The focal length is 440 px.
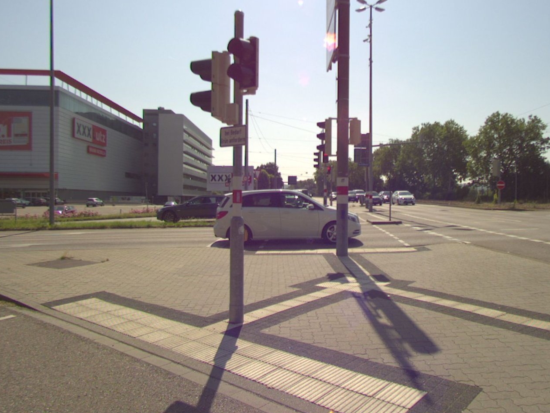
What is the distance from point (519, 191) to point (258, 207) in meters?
66.4

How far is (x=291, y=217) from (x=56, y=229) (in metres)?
11.2

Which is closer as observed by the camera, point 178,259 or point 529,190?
point 178,259

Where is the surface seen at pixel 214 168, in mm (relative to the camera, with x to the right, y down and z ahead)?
(-10230, -6365, 75307)

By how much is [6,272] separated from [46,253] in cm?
258

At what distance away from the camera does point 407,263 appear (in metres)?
8.74

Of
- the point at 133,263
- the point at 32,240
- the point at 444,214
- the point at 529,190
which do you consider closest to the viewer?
the point at 133,263

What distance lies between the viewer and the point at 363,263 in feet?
29.1

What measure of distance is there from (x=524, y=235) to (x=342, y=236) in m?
5.62

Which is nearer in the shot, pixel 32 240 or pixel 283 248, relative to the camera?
pixel 283 248

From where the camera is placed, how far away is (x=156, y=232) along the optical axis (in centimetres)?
1633

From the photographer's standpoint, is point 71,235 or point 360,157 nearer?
point 71,235

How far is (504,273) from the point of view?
22.8 ft

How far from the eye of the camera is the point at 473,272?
724cm

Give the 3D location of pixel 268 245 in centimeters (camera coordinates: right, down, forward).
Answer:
(-16, 106, 1222)

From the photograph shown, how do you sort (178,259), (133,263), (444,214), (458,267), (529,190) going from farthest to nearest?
(529,190)
(444,214)
(178,259)
(133,263)
(458,267)

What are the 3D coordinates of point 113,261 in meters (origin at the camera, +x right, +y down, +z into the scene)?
(-3.26, 1.09, 9.11)

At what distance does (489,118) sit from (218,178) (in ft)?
153

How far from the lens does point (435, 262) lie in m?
8.54

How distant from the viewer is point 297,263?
356 inches

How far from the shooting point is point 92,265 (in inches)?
345

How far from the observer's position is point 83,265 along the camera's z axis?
345 inches

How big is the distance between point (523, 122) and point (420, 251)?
2817 inches
